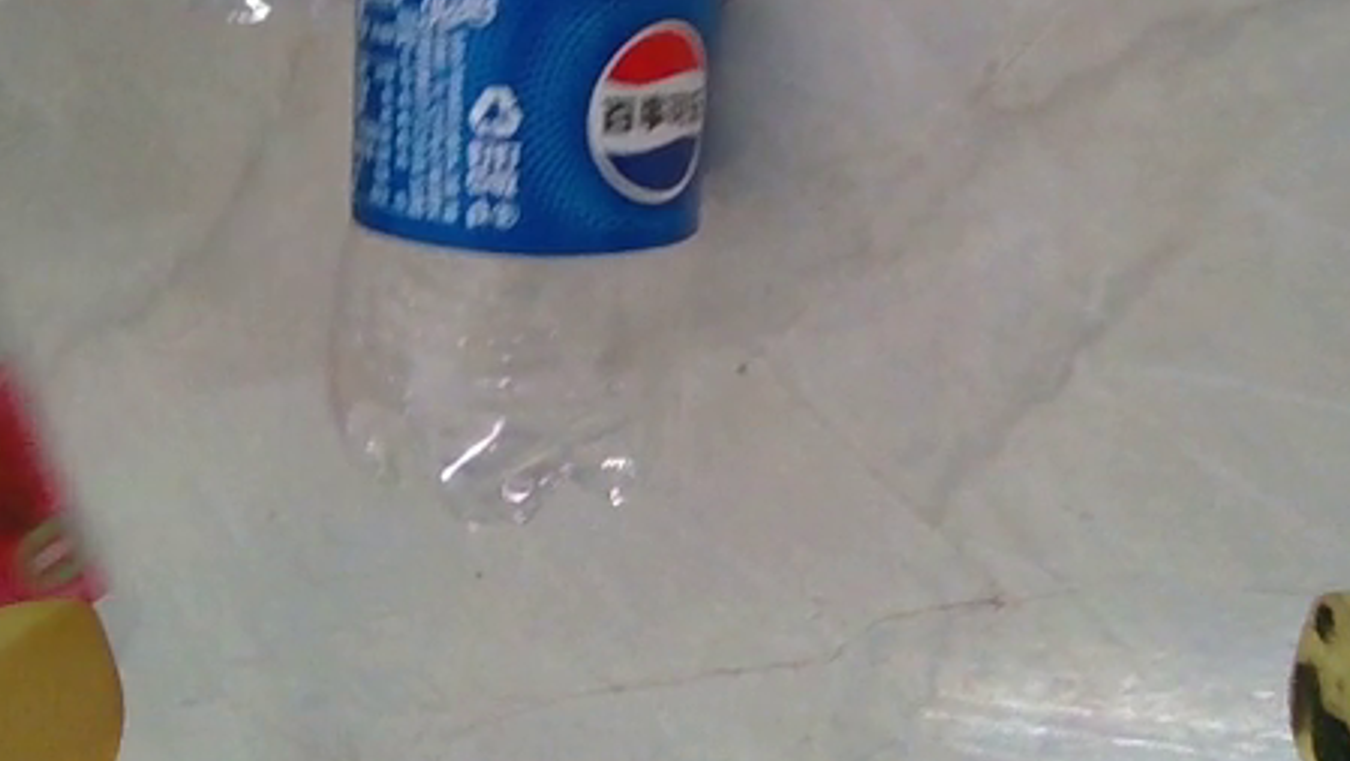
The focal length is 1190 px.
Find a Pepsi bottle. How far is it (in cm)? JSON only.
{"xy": [533, 91], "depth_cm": 16.4}
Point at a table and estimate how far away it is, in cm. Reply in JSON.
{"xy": [1180, 91], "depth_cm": 16.4}
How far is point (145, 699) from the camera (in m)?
0.387
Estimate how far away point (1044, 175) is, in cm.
17.7
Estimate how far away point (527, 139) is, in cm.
16.6
